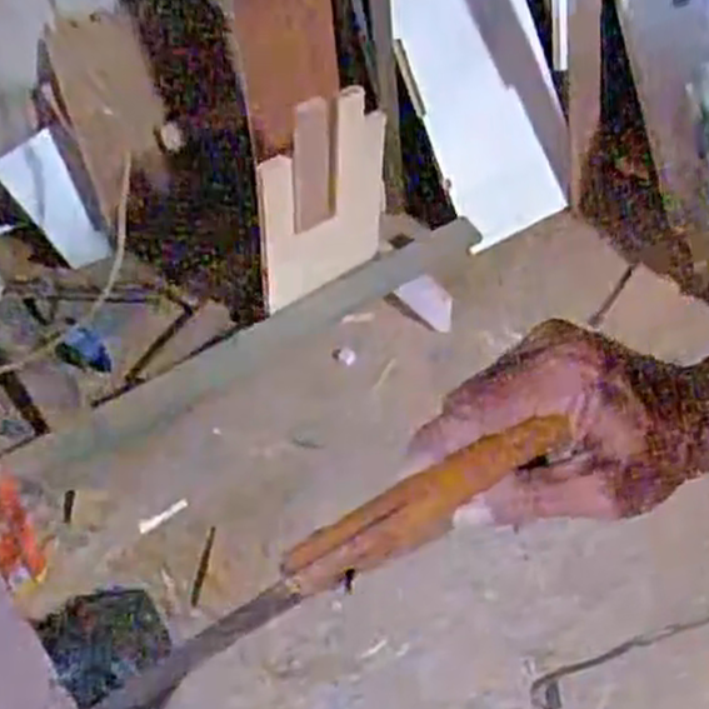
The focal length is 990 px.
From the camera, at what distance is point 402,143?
1.588m

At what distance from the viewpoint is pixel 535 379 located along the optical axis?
1.289 ft

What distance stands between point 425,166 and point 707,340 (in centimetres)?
59.0

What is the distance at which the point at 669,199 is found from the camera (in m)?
1.676

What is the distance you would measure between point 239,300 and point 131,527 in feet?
1.404

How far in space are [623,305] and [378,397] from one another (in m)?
0.509

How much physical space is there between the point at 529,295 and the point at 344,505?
608mm

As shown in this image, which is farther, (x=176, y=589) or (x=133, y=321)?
(x=133, y=321)

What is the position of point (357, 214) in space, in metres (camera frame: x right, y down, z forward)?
(0.005, -0.228, 1.608)

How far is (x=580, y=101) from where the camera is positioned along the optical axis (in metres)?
1.931

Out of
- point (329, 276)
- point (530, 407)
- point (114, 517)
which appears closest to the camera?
point (530, 407)

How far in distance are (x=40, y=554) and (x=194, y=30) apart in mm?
857

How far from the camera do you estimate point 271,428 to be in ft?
5.006

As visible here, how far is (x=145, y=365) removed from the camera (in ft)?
5.339

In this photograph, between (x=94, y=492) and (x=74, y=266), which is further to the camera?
(x=74, y=266)

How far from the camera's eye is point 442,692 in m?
1.301

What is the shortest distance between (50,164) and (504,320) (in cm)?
81.1

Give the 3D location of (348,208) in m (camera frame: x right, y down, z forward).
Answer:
(-0.009, -0.235, 1.590)

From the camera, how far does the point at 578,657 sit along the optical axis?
133.0cm

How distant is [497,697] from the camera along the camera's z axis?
4.263ft

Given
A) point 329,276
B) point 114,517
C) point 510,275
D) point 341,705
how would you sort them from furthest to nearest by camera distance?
point 510,275 > point 329,276 > point 114,517 > point 341,705

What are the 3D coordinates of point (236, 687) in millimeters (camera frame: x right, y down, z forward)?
(-136, 396, 1269)

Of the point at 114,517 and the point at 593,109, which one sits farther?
the point at 593,109
